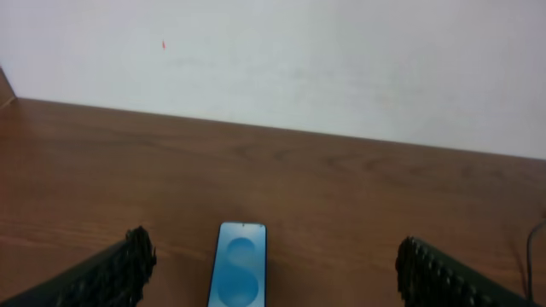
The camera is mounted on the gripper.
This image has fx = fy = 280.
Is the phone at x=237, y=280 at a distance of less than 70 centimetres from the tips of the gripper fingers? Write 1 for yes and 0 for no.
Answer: 1
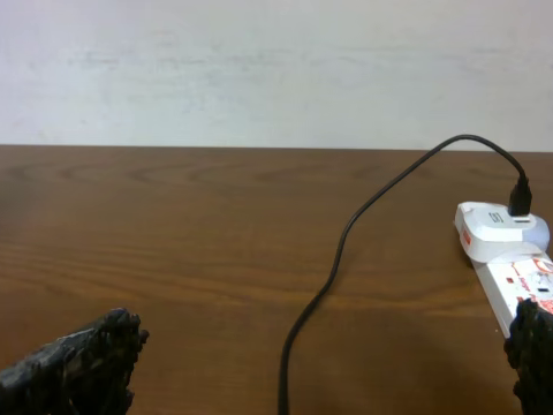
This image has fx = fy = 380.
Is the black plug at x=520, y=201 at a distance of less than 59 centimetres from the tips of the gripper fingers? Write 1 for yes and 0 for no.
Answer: 1
